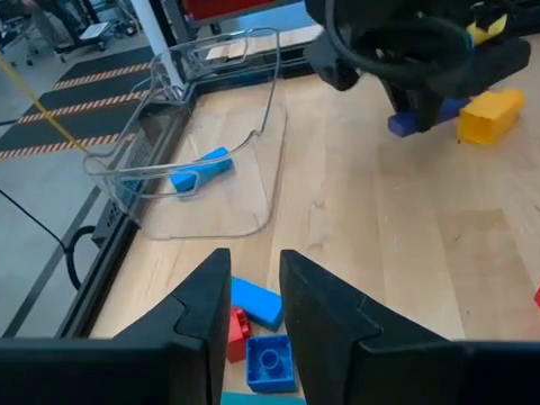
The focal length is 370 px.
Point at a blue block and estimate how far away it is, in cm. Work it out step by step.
Location: (260, 303)
Edges: (249, 315), (262, 288)
Span in the image = sqrt((262 - 249)^2 + (315 - 288)^2) = 30 px
True span: about 2.3 cm
Depth = focal length * true span / span in the image = 370 * 2.3 / 30 = 28.4 cm
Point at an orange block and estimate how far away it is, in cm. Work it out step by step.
Location: (489, 114)
Edges: (459, 117), (518, 117)
Span in the image = 518 - 459 = 59 px
True span: about 5.3 cm
Depth = focal length * true span / span in the image = 370 * 5.3 / 59 = 33.2 cm
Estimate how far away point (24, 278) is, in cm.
172.2
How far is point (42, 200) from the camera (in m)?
2.144
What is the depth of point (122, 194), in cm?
35.1
